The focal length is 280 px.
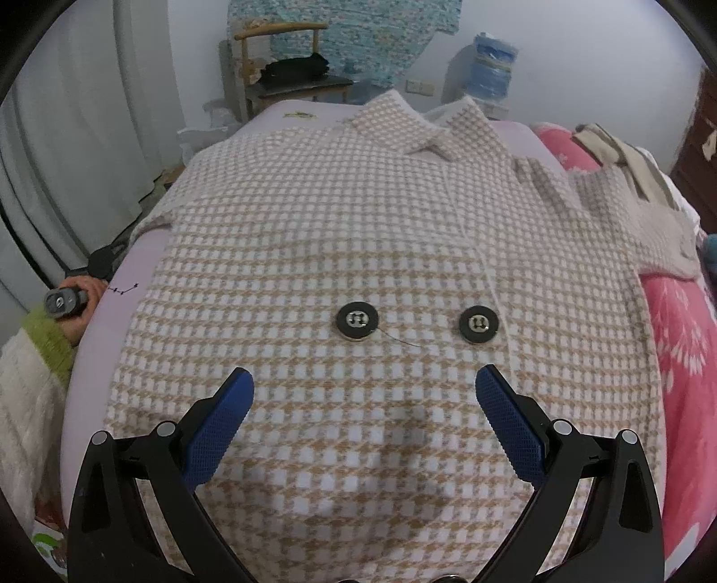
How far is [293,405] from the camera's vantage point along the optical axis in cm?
13.9

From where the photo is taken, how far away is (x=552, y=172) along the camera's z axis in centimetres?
28.0

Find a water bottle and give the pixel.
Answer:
(493, 67)

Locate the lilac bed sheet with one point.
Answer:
(98,323)

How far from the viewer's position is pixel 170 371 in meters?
0.14

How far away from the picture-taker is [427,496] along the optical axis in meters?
0.11

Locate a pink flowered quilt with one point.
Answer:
(681, 340)

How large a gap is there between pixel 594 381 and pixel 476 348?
106 millimetres

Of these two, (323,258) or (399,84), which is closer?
(323,258)

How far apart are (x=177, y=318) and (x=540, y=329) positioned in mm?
262

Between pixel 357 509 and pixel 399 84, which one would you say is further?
pixel 399 84

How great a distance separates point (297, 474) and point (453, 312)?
0.438ft

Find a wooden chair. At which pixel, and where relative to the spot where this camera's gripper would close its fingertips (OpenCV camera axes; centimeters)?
(282, 90), offset (-31.3, -80.9, 68.0)

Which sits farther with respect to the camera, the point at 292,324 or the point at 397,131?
the point at 397,131

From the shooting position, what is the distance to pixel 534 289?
0.633 ft

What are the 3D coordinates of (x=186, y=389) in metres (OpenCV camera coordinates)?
(-0.112, 0.059, 0.141)

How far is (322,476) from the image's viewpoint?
110mm

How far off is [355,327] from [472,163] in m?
0.28

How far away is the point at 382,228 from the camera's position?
8.64 inches

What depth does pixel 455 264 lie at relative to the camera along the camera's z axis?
197mm

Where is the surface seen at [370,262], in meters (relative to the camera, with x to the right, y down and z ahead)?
(0.004, -0.023, 0.199)
